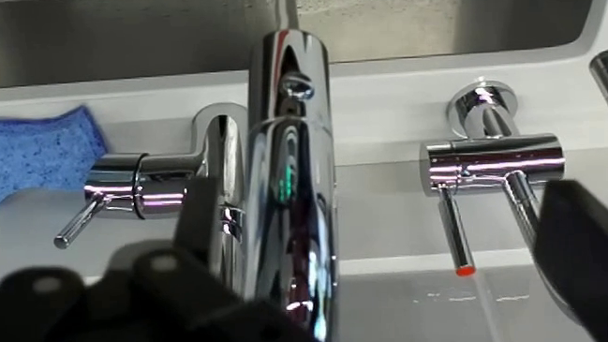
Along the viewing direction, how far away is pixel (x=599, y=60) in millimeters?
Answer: approx. 362 mm
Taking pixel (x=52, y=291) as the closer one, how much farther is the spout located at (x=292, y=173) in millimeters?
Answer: approx. 96 mm
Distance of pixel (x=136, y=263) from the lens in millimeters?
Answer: approx. 117 mm
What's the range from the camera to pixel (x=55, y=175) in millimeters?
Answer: approx. 542 mm
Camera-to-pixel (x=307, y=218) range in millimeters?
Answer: approx. 195 mm
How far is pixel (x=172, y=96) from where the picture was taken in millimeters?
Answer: approx. 525 mm
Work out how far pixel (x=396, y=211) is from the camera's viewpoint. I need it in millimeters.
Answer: approx. 553 mm
